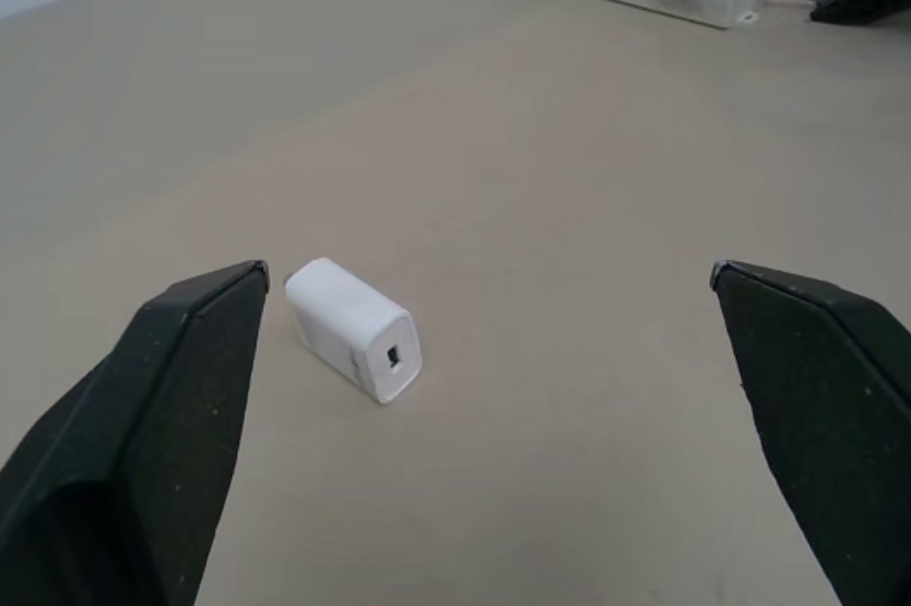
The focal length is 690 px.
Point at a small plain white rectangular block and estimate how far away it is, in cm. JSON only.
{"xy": [353, 331], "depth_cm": 21.4}
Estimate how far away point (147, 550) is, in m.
0.063
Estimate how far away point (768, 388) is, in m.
0.089
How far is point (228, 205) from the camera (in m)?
0.328
